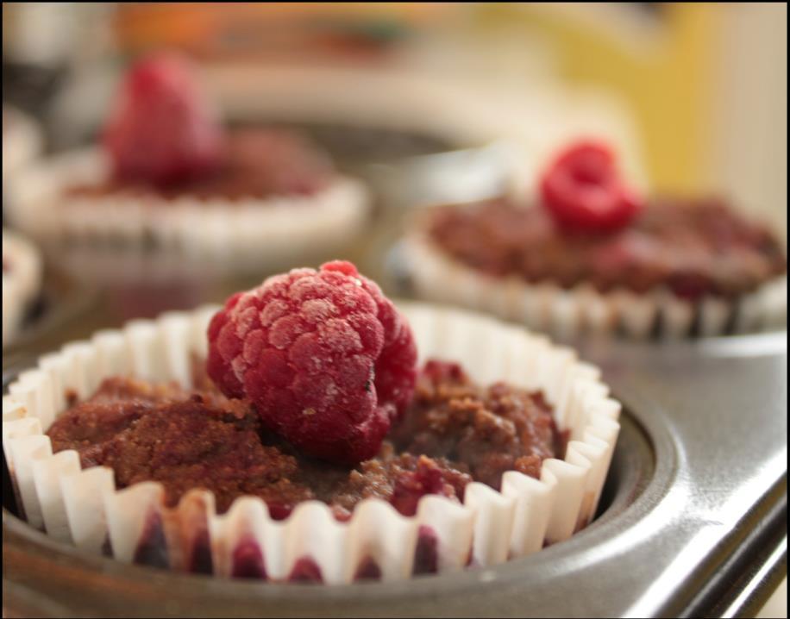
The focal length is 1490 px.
[request] What's the depth of the white paper cupcake liner at 313,520 in this frame, in centimeters?
[reply] 15.4 cm
[request] What's the front-to-back distance from the muffin top at 293,477 to the spot at 692,334, relative to the camera, in centimeters?
[reply] 7.3 cm
[request] please estimate depth for the blurred muffin at 190,180
Report lengths in centimeters.
[reply] 29.7 cm
[request] Report the depth value at the pleated paper liner at 182,216. Report lengths in centimeters.
[reply] 28.1 cm
[request] Estimate how far from the lens the spot at 593,314 is. Report lengths in centimeters.
[reply] 24.0 cm
[request] Which lies at a shorter distance from the camera: the spot at 773,475 or the spot at 787,279?
[reply] the spot at 773,475
[request] Estimate the real-world distance between the white paper cupcake liner at 313,520 and the blurred muffin at 190,180. Report lengths in centimeters.
[reply] 15.3 cm
[request] Please compute the straight-line distance between the pleated paper liner at 182,216 and the spot at 787,279. Report lengths in centimeters.
[reply] 11.1 cm
